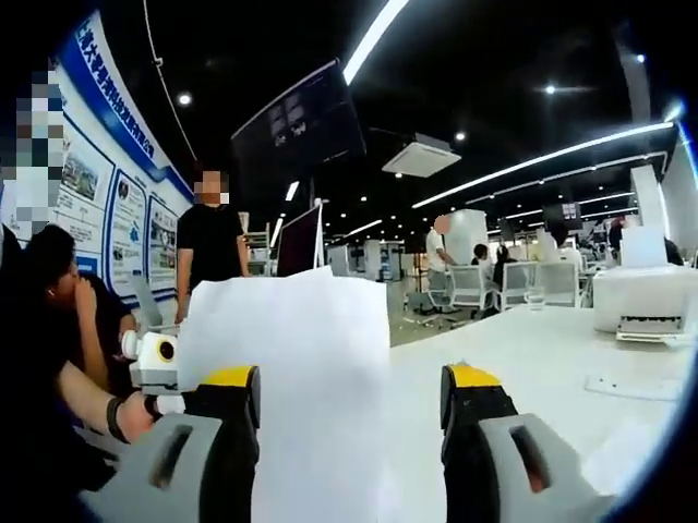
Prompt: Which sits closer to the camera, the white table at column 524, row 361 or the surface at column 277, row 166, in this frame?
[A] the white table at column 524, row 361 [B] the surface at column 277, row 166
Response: [A] the white table at column 524, row 361

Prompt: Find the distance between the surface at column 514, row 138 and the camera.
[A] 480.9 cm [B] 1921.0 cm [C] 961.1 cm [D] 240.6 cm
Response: [D] 240.6 cm

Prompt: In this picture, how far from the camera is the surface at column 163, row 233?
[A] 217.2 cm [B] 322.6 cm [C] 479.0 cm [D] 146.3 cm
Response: [A] 217.2 cm

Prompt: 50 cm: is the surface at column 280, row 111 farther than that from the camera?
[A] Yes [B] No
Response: [A] Yes

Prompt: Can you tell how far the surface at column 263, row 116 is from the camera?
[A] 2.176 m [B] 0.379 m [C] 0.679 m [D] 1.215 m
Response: [C] 0.679 m

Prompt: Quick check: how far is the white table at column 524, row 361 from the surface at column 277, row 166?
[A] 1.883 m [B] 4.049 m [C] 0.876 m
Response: [C] 0.876 m

